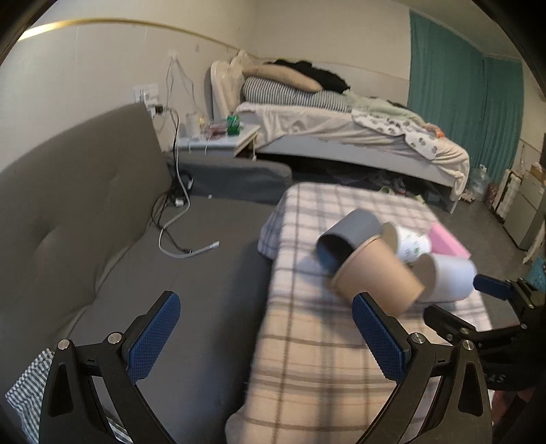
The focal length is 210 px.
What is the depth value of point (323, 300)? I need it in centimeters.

Point (323, 300) sits about 25.6 cm away.

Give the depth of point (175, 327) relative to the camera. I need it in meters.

Its depth is about 0.415 m.

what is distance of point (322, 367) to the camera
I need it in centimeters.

Point (322, 367) sits about 18.7 cm away.

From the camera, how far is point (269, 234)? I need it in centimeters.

54.4 cm or so.

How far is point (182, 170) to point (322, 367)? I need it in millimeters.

It comes to 857 mm.

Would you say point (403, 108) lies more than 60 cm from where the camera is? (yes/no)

Yes

